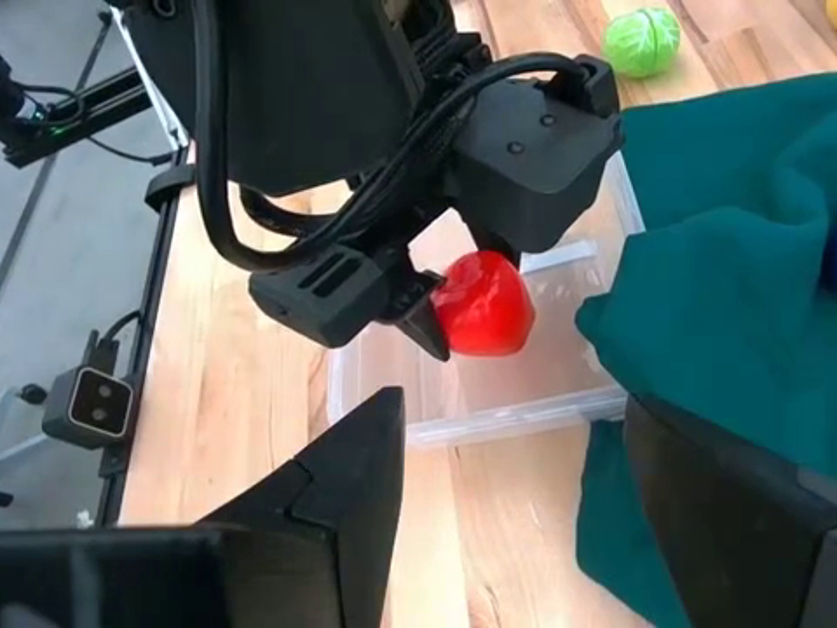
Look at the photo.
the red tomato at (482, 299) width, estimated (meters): 0.047
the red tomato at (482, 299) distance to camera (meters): 0.288
